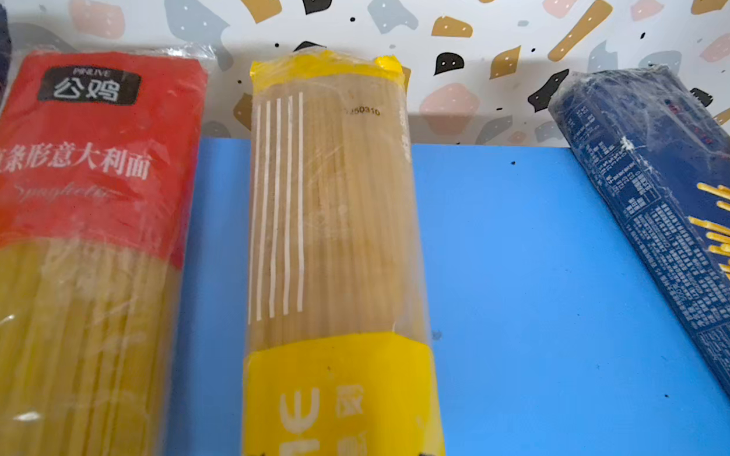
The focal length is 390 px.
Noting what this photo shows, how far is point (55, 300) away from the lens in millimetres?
125

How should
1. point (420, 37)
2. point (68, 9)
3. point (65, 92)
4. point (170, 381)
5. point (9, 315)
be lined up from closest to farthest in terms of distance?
point (9, 315)
point (170, 381)
point (65, 92)
point (68, 9)
point (420, 37)

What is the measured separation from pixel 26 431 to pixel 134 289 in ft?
0.16

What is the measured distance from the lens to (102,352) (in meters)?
0.12

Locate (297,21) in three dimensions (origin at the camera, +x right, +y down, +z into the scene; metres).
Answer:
(-0.049, -0.135, 0.287)

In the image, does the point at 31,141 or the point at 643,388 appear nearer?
the point at 31,141

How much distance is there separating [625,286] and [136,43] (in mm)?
338

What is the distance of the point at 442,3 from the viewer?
29.6cm

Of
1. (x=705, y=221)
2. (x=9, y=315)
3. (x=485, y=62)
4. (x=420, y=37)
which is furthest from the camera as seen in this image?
(x=485, y=62)

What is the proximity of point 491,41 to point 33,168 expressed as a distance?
313 millimetres

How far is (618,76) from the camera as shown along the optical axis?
0.23 metres

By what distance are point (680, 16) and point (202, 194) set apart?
389 millimetres

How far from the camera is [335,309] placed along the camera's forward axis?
140 millimetres

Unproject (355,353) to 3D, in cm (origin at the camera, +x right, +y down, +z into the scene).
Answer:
(-0.3, 4.0, 13.0)

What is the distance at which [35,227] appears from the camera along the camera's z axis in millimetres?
135

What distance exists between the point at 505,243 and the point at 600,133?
8.0 cm

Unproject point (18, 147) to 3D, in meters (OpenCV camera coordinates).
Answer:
(-0.138, -0.030, 0.153)

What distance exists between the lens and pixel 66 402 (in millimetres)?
113

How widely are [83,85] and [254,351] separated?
0.13 meters

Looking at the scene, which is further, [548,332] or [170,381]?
[548,332]

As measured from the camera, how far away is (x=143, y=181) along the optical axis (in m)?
0.16

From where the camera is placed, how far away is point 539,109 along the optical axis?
0.40 m

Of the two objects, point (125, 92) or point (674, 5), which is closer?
point (125, 92)
